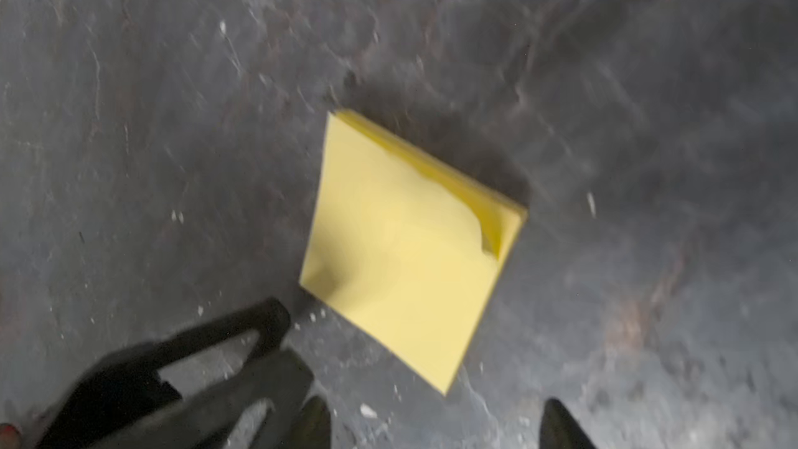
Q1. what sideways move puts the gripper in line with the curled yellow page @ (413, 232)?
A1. 1.1cm left, approximately.

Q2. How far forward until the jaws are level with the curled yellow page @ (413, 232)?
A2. That'd be 6.6cm.

